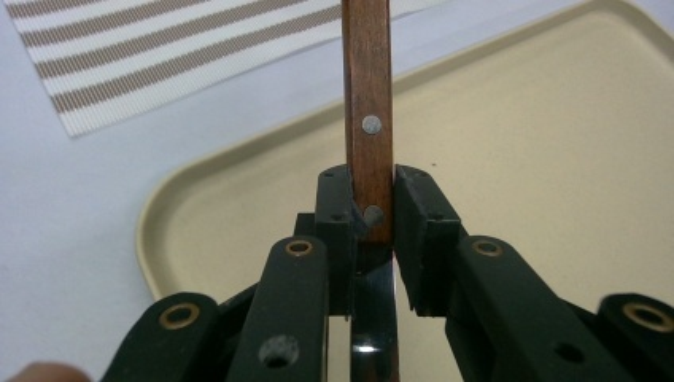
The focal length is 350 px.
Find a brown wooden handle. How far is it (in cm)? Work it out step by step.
Location: (366, 27)
Edges: (345, 122), (391, 121)
Size in pixels = √((391 − 345)² + (122 − 121)²) = 46 px
Real size ≈ 1.3 cm
Distance = focal length × real size ÷ size in pixels = 350 × 1.3 ÷ 46 = 9.9 cm
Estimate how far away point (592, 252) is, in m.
0.19
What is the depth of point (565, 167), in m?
0.20
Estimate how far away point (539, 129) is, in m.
0.21
